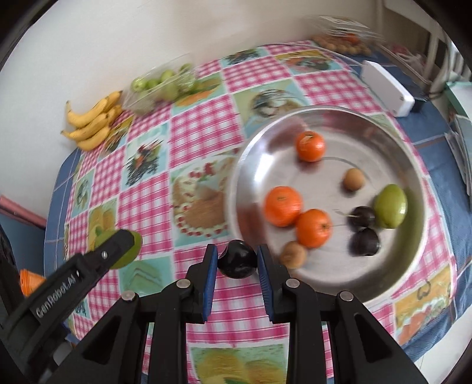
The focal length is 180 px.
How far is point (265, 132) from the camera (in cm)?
20.4
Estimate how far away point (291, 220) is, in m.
0.169
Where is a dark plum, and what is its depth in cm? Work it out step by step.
Pixel: (237, 259)
Opposite edges: (227, 276), (249, 245)
Span in pixels = √((249 - 227)² + (276 - 245)²) = 38 px
Actual span ≈ 2.6 cm
Depth = focal length · actual span / span in pixels = 180 · 2.6 / 38 = 12.3 cm
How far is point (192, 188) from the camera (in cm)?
24.6
